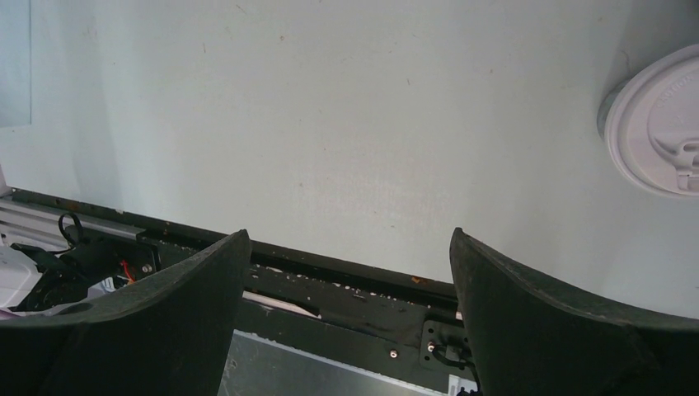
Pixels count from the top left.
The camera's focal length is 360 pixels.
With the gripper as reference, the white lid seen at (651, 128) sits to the right.
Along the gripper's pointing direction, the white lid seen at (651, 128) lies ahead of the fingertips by 81 millimeters.
